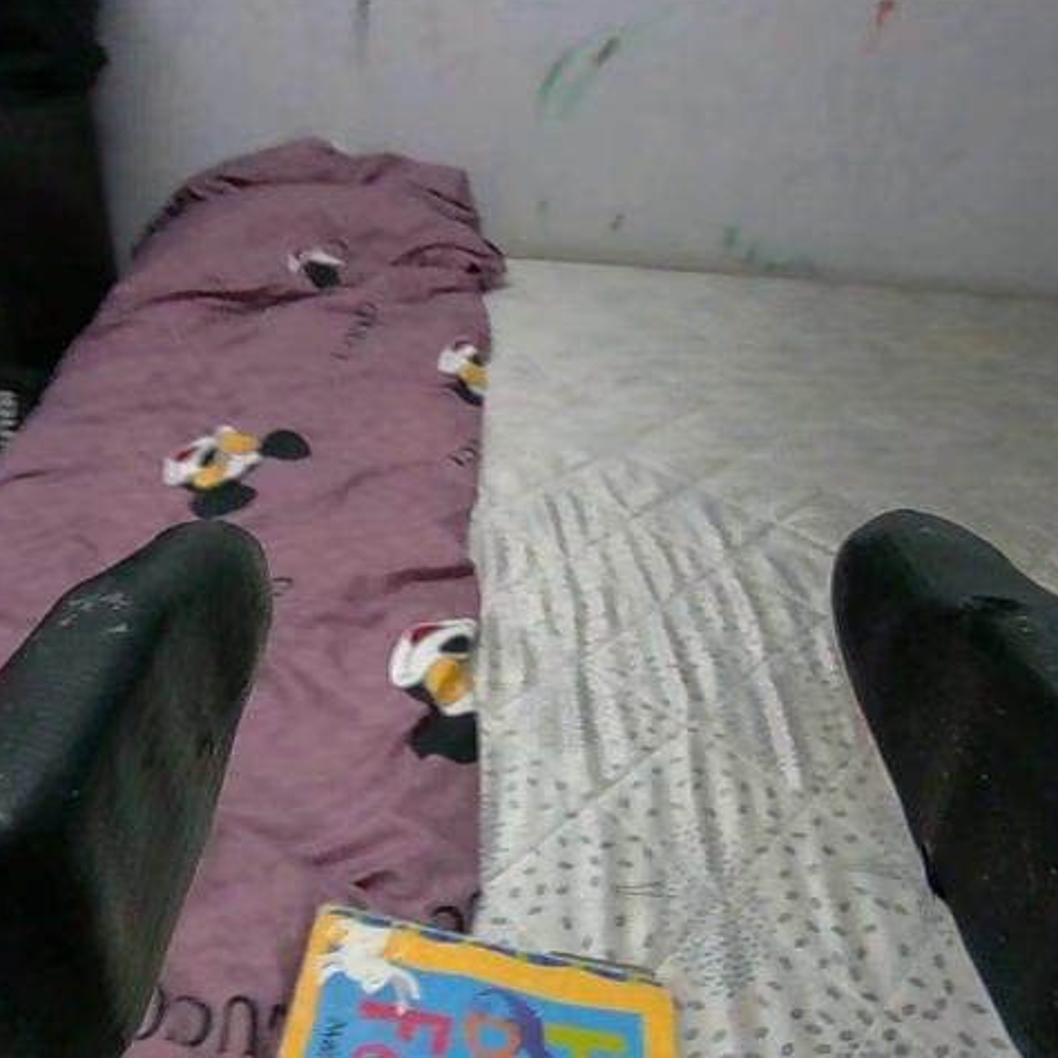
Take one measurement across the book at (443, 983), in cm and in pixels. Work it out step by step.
True size ~ 17.4 cm
Endpoints: (297, 983), (659, 983)
Size in the image = 659 - 297 = 362 px
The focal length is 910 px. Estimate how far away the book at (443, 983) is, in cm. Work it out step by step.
Depth = focal length * true size / size in the image = 910 * 17.4 / 362 = 43.7 cm
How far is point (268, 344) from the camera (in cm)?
97.0
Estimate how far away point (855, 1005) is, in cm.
46.0
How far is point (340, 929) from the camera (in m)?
0.43
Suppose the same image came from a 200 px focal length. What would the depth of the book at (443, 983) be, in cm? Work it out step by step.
Depth = focal length * true size / size in the image = 200 * 17.4 / 362 = 9.6 cm
